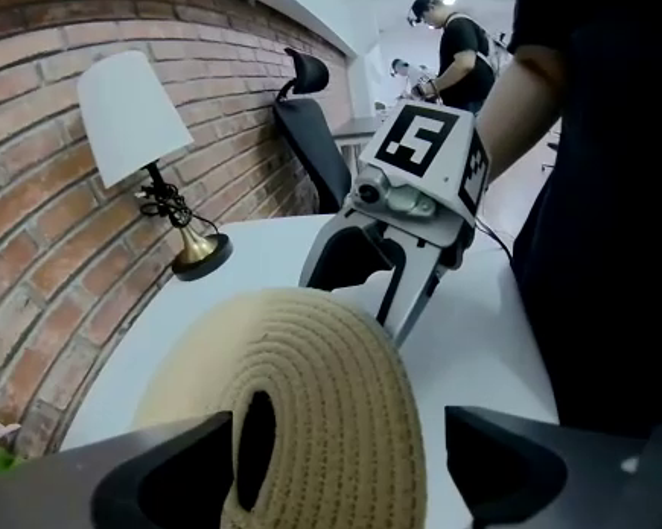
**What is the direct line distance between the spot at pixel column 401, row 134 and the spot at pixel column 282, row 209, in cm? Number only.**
82.7

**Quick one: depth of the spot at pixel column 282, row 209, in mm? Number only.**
941

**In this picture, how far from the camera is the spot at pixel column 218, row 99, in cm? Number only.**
56.8

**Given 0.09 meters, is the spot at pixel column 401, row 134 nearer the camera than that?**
No.

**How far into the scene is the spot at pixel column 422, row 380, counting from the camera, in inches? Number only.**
8.0

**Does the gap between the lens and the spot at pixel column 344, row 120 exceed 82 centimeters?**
Yes.

